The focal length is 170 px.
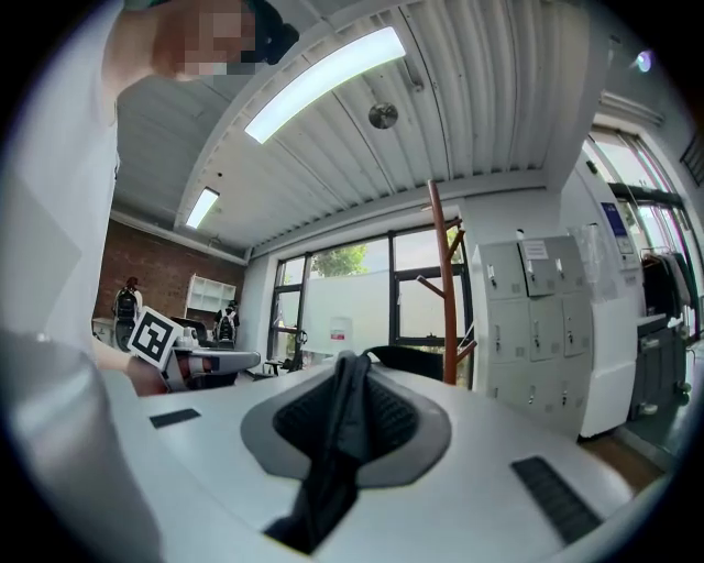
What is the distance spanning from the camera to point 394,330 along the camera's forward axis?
79.49 inches

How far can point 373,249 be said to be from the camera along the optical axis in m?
2.551

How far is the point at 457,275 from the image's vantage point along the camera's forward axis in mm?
1838

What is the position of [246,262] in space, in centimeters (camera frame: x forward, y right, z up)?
(370.9, -267.4, 49.0)

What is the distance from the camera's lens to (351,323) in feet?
6.044

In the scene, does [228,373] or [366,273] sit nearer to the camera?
[228,373]

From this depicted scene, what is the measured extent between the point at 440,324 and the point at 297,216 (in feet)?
8.862

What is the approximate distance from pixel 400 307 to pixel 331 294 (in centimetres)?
117.6

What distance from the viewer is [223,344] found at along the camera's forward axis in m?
2.505

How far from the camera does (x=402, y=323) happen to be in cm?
202.7

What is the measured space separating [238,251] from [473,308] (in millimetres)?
4865

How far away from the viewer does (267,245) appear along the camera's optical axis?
135.38 inches

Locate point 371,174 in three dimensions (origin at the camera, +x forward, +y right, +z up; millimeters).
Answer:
(1816, 205, 1314)

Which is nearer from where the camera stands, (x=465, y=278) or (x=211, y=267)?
(x=465, y=278)

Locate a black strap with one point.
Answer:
(329, 463)

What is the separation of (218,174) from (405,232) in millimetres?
2741

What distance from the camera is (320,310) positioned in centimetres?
275.9

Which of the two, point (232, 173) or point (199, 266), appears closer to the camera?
point (232, 173)
